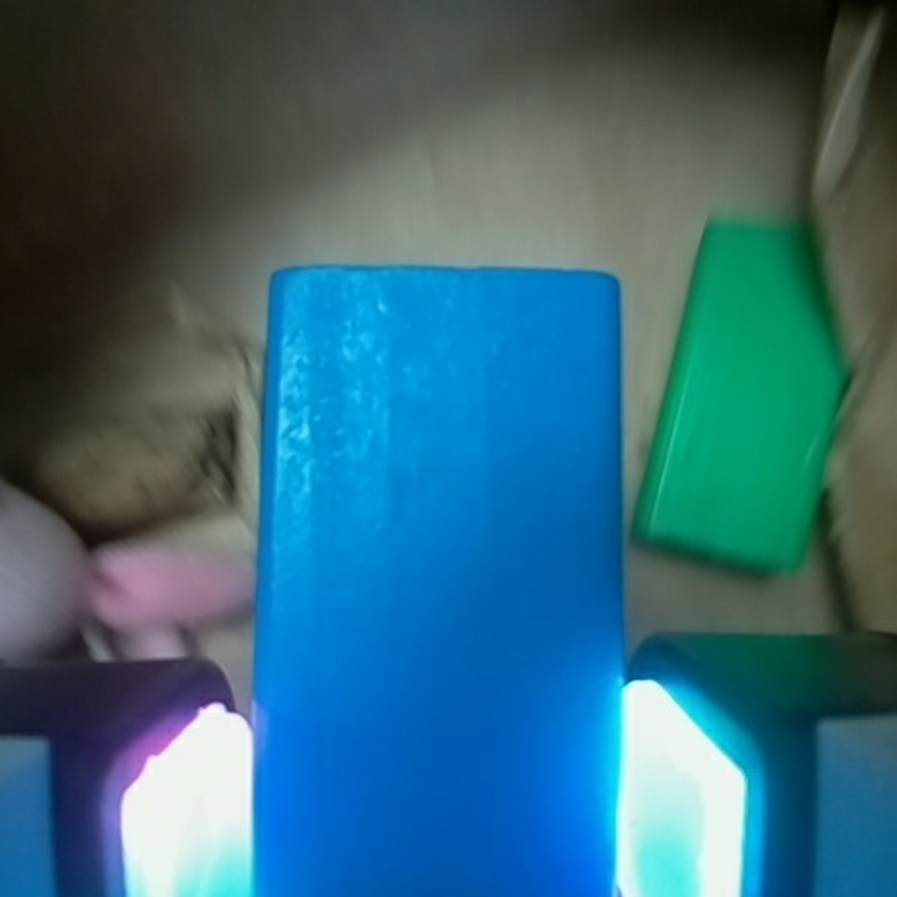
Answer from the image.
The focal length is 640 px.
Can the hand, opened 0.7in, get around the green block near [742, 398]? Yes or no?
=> no
